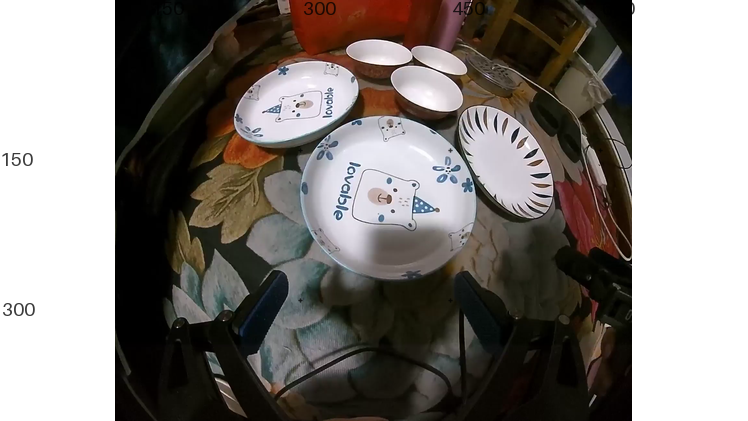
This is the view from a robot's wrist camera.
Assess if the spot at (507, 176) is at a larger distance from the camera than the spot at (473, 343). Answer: Yep.
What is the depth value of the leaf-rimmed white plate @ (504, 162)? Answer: 26.2 centimeters.
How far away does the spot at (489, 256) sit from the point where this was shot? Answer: 22.1 centimeters.
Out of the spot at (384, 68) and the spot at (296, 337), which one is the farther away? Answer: The spot at (384, 68).
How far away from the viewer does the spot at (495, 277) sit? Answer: 21.4 centimeters.
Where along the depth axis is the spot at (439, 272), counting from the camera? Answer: 21.2 centimeters.
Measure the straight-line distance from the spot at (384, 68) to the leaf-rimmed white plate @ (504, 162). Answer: 24.1 centimeters.
